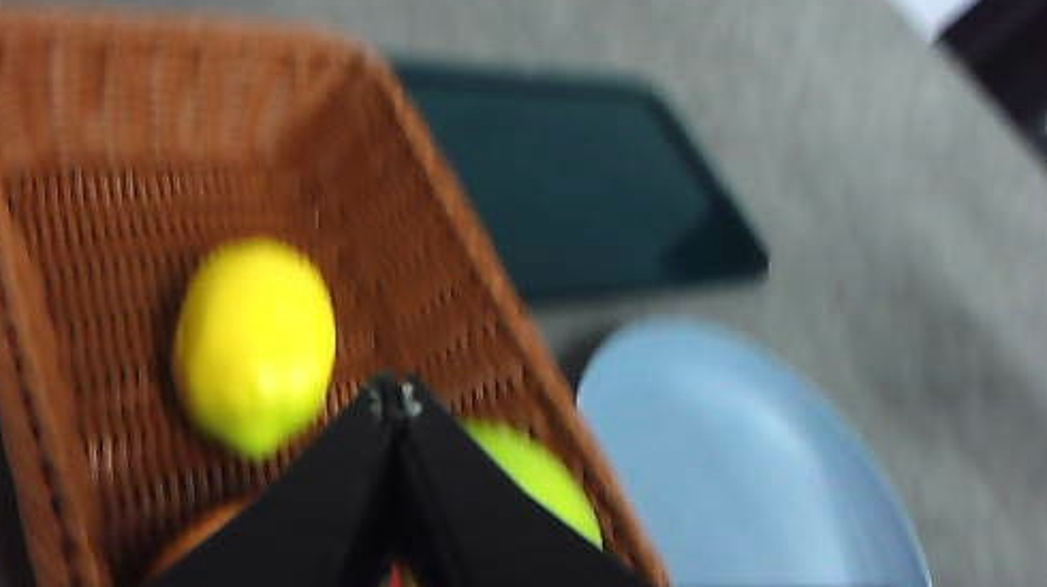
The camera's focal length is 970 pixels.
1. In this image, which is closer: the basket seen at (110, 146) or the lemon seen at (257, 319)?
The lemon.
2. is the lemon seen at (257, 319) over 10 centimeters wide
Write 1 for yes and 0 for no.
0
